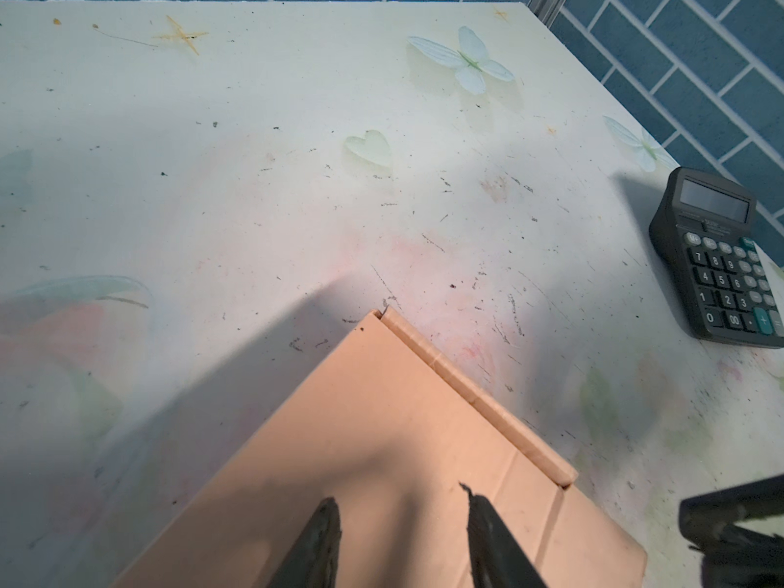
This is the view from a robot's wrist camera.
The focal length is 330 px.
Prompt: in gripper-cam coordinates, is the black calculator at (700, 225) an up move or a down move?
Response: up

Prompt: What lateral correction lines the TCP up with the box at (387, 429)? [mm] Use signs: + is right.
Response: -4

Prompt: What's the forward offset of the black calculator from the fingertips along the tool axis? [mm]
Response: 243

Prompt: how far forward along the gripper's pointing direction is the box relative to the finger tips
[mm]
Response: 26

Prompt: How far is the black calculator displaced sideways from the gripper fingers? [mm] Use signs: + is right.
Response: +279

